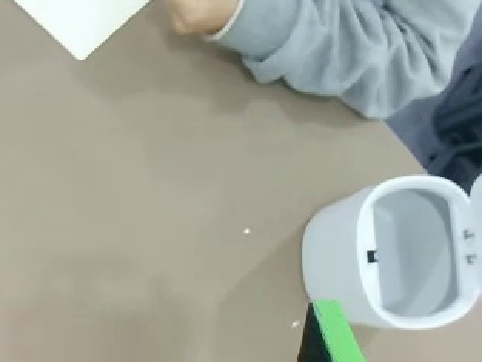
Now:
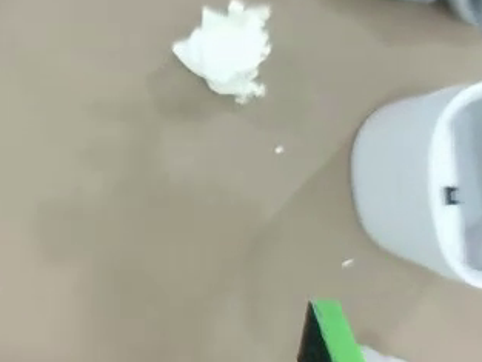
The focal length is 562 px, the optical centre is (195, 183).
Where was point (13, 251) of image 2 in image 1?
[28, 287]
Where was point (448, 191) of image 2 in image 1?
[370, 253]
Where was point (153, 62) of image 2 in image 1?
[156, 155]
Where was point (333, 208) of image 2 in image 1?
[285, 280]
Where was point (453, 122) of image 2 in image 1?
[382, 218]
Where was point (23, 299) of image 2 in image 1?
[32, 328]
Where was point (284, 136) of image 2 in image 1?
[250, 221]
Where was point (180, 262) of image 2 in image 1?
[162, 311]
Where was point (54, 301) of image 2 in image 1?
[57, 332]
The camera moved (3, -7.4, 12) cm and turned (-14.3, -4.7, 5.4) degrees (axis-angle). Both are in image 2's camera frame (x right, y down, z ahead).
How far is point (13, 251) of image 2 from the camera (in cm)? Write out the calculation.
Same point in image 1: (28, 287)
Lens distortion: too large to triangulate
Estimated depth ≈ 42.6 cm
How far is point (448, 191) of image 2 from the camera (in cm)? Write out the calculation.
Same point in image 1: (370, 253)
Lens distortion: too large to triangulate
Estimated depth ≈ 31.5 cm
